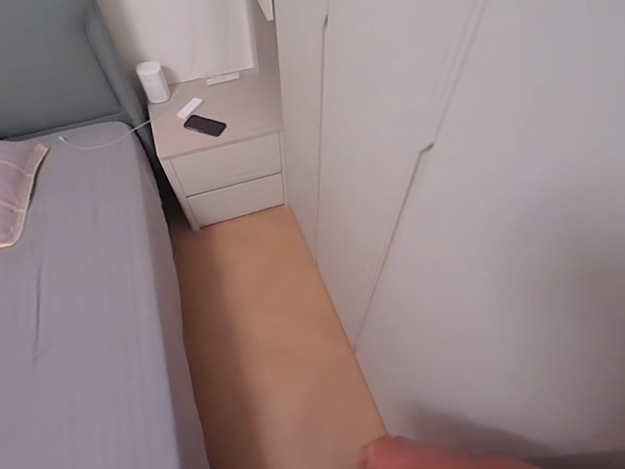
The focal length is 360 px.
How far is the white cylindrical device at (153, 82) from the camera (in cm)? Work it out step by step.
Edges: (146, 61), (161, 103)
Actual size ≈ 19.1 cm
Apparent size = sqrt((161 - 146)^2 + (103 - 61)^2) = 45 px
Depth = focal length * actual size / apparent size = 360 * 19.1 / 45 = 152.8 cm
